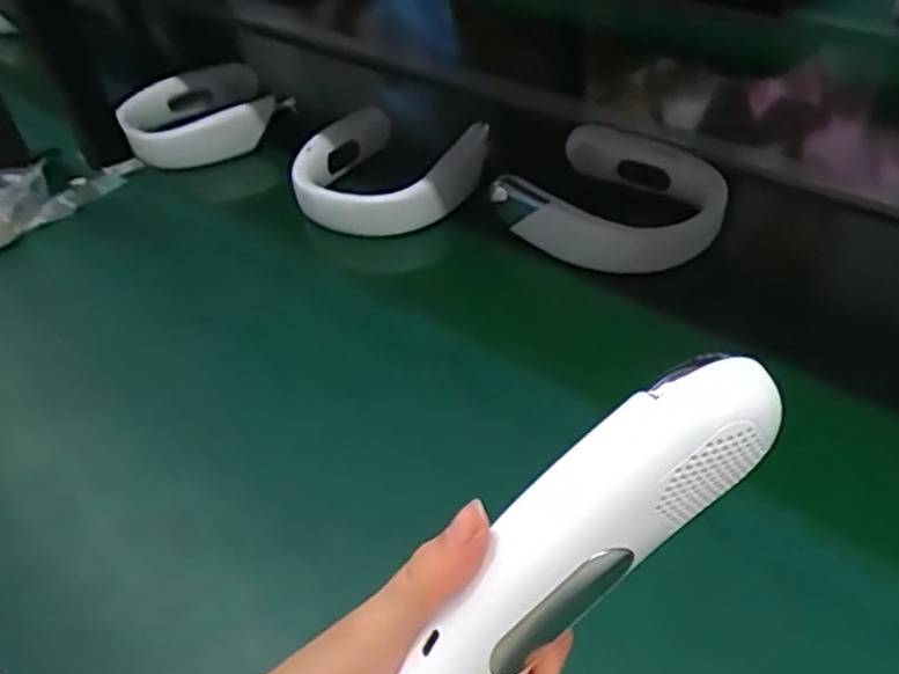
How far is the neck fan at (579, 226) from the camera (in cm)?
75.2
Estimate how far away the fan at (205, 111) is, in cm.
93.9
